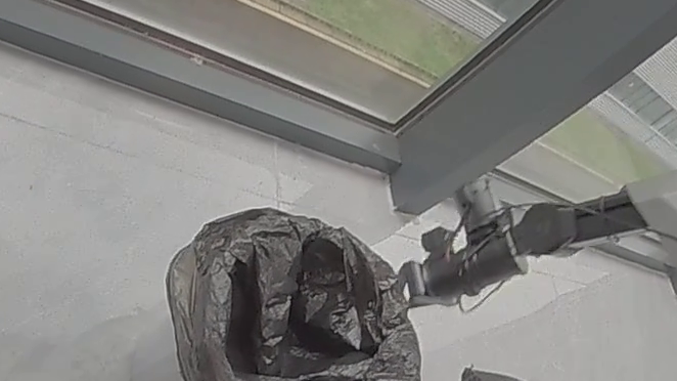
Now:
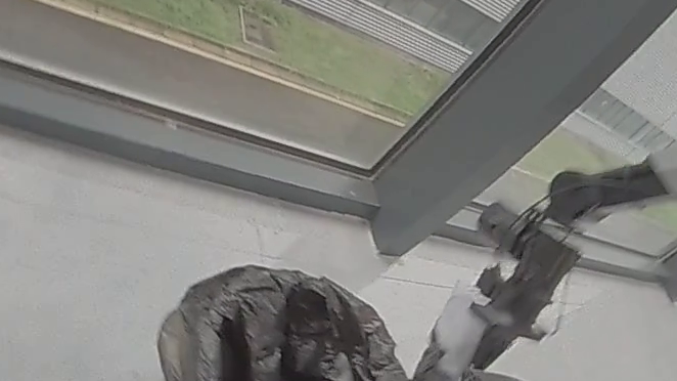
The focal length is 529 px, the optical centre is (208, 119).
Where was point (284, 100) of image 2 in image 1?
[310, 51]
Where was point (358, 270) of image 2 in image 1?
[374, 224]
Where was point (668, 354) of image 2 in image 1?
[667, 346]
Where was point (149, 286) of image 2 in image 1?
[163, 220]
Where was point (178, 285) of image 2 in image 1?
[192, 222]
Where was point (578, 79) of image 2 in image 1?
[609, 61]
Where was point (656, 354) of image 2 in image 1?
[655, 345]
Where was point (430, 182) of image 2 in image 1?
[452, 145]
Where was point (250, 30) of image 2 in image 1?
out of view
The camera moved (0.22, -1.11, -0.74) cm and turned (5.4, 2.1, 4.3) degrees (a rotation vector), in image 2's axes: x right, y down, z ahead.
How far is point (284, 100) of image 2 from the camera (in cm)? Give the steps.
In image 1: (310, 51)
Lens distortion: small
With the camera's turn undone = (310, 51) rotated by (-5.4, -2.1, -4.3) degrees = (286, 95)
Disparity in y = 95 - 100 = -5 px, too small to triangulate
Depth: about 89.9 cm
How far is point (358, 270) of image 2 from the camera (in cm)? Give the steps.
In image 1: (374, 224)
Lens distortion: small
With the camera's turn undone = (374, 224) rotated by (-5.4, -2.1, -4.3) degrees = (366, 263)
Disparity in x = 366 - 358 = 8 px, too small to triangulate
Depth: about 91.1 cm
